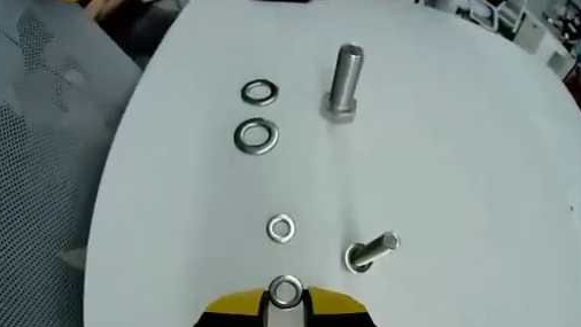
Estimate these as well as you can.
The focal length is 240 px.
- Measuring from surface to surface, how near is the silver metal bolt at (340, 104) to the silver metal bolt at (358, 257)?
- 0.105 m
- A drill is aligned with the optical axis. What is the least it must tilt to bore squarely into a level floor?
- 31°
